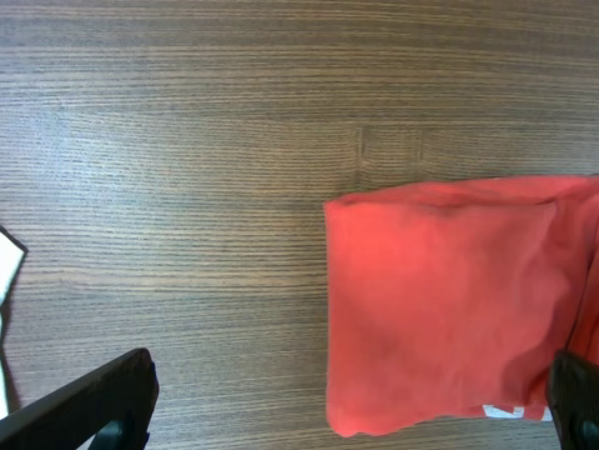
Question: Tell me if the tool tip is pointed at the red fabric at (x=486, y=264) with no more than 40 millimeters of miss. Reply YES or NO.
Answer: NO.

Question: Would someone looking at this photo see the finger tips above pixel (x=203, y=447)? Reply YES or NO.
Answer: YES.

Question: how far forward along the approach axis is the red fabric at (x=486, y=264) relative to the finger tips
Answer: 137 millimeters.

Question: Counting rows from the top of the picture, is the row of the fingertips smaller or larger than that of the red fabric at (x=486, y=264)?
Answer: Larger.

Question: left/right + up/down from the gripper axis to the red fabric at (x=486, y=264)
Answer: Right by 79 millimeters, down by 55 millimeters.

